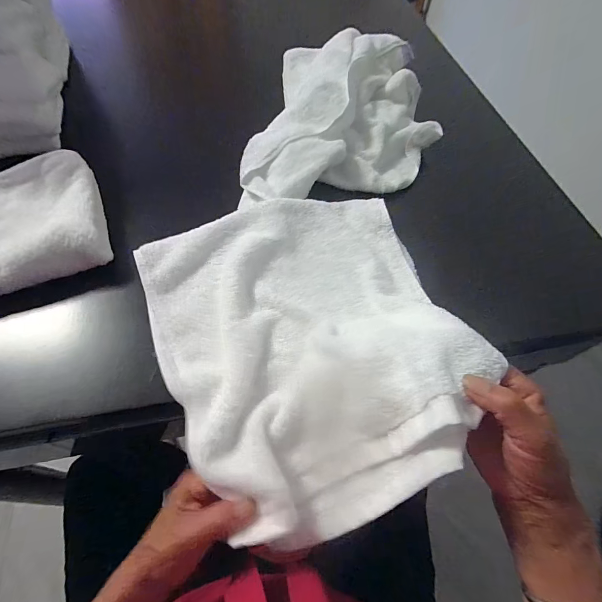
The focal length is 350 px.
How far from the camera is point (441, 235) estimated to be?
26.27 inches

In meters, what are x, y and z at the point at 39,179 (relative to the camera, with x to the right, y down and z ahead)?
(-0.313, -0.146, 0.418)

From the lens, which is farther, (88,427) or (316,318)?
(88,427)

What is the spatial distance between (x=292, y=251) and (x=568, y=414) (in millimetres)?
1352

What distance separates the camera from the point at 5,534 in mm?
910

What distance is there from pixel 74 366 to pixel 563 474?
2.189 ft

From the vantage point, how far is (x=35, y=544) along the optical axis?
942mm

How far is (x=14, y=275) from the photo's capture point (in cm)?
35.9

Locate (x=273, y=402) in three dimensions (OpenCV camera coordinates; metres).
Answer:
(-0.025, 0.094, 0.321)

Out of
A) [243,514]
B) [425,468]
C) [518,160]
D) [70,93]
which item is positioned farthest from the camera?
[70,93]

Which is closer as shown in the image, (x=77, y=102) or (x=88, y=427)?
(x=88, y=427)

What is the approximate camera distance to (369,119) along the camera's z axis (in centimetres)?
52.9

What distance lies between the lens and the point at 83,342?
0.599 m

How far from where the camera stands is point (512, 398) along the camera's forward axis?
9.27 inches

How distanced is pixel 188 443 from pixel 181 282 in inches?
6.75

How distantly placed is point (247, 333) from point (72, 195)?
27.1 centimetres

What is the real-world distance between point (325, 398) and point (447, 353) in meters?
0.106

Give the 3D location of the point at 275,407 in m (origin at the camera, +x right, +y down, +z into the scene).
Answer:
(-0.023, 0.097, 0.320)

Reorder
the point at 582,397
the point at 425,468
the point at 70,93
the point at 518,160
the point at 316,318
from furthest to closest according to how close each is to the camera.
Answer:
the point at 582,397 → the point at 70,93 → the point at 518,160 → the point at 316,318 → the point at 425,468

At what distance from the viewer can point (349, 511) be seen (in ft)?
0.939

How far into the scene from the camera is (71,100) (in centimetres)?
73.1

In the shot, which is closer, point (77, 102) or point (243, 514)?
point (243, 514)

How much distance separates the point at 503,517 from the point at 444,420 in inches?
5.09
